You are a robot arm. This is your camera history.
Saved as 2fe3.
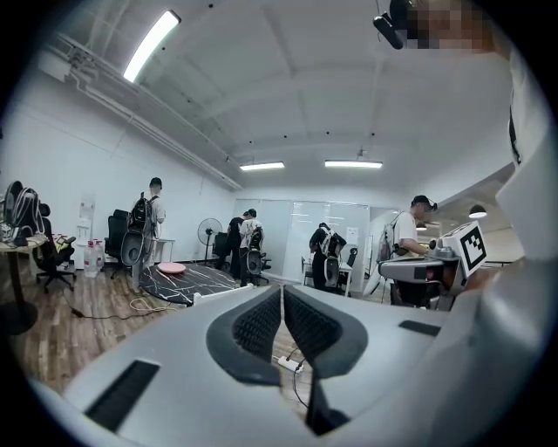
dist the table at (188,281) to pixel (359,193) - 4.08 meters
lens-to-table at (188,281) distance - 0.85 meters
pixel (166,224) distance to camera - 2.60 meters
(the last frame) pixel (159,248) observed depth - 2.42 meters
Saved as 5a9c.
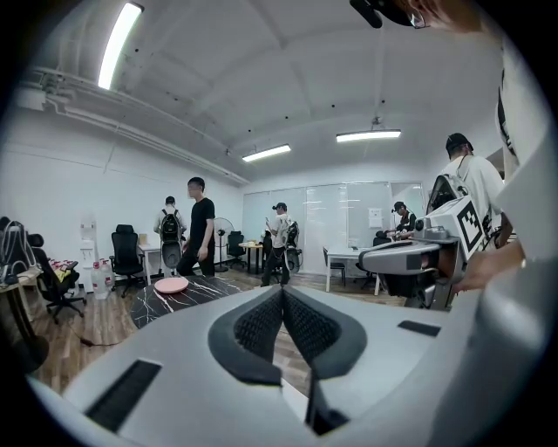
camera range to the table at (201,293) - 0.75 meters
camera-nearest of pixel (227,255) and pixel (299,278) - pixel (299,278)
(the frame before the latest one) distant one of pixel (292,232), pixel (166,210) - pixel (292,232)
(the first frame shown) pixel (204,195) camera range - 3.59 meters
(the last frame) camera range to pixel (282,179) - 3.78 meters
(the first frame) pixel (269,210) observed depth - 4.07 meters
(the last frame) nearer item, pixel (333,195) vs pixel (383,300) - pixel (383,300)
